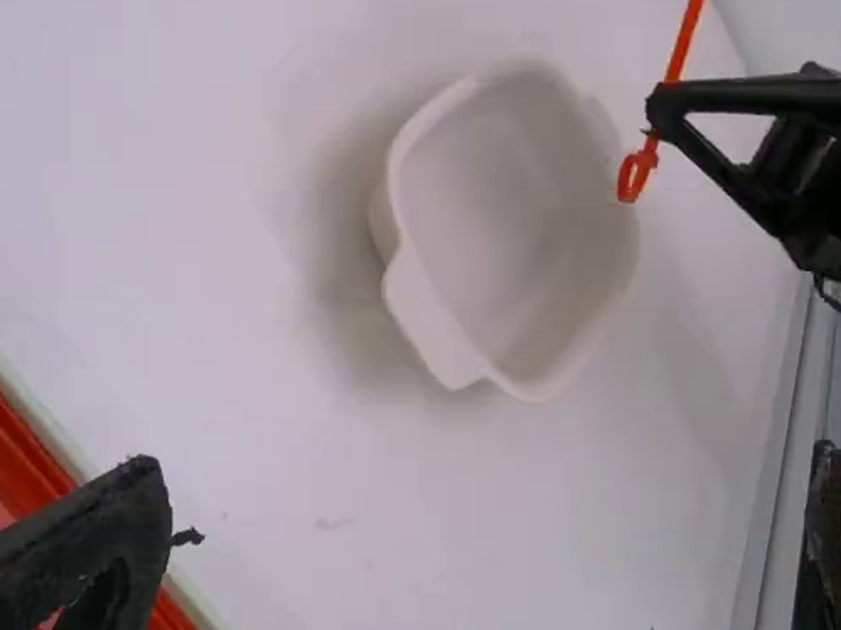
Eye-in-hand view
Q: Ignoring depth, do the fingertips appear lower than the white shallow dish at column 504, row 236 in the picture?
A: Yes.
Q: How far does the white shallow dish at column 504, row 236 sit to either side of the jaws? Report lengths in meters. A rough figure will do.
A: Right by 0.01 metres.
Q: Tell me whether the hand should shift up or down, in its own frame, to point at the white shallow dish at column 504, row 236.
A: Down.
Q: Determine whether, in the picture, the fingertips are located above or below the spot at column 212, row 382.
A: Below.
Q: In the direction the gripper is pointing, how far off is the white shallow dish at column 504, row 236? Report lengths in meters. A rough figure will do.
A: Approximately 0.27 metres.
